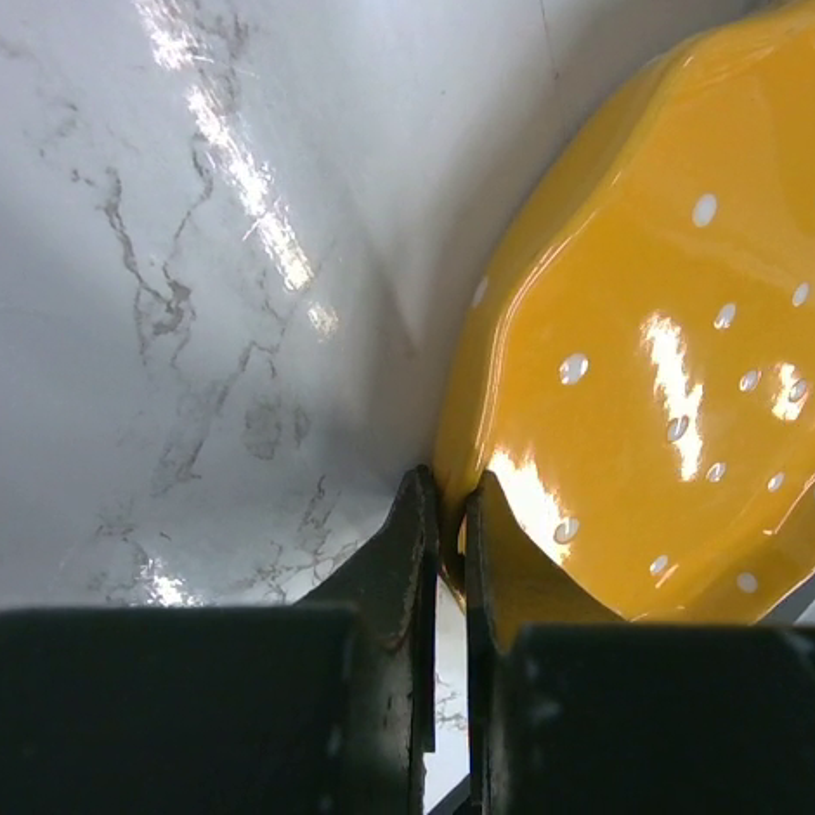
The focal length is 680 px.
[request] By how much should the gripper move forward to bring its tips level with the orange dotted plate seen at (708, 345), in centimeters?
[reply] 4.4 centimeters
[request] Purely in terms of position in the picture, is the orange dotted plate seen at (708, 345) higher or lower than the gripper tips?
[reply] higher
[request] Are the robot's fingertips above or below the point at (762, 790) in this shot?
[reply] above
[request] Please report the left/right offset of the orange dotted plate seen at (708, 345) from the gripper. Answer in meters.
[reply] 0.066 meters to the right
